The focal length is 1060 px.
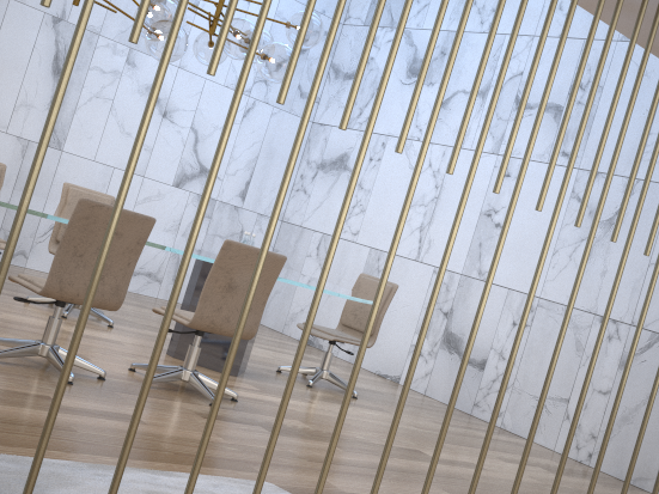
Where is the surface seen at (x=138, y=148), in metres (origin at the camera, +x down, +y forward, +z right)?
(-0.24, 2.64, -0.48)

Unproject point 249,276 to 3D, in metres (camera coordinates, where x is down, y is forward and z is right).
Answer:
(0.18, 6.52, -0.49)

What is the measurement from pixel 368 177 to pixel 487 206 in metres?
1.80

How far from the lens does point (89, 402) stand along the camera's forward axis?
5491 millimetres

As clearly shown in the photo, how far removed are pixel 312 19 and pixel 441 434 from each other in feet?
15.4

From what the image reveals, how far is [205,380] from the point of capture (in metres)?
6.76

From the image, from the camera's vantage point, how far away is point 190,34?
11.5 meters

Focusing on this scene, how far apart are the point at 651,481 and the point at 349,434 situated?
9.98ft

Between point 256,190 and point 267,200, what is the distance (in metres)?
0.21

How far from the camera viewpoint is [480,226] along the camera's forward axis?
1051 centimetres

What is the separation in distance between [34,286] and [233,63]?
6497mm

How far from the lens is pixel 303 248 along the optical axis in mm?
12410

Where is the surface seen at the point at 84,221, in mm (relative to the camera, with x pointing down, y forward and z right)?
(-137, 5735, -1323)

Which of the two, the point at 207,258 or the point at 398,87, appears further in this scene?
the point at 398,87

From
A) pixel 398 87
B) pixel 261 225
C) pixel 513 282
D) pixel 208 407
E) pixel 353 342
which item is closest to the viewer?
pixel 208 407

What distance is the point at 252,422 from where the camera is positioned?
20.7 feet

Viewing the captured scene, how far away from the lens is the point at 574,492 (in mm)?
7449

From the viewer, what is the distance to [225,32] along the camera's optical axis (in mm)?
2730

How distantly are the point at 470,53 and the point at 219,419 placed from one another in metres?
6.24

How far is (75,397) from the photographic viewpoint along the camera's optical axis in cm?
551

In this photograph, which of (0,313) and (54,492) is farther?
(0,313)

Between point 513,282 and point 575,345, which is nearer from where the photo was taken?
point 575,345

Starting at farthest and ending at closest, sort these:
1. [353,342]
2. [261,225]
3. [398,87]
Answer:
[261,225]
[398,87]
[353,342]
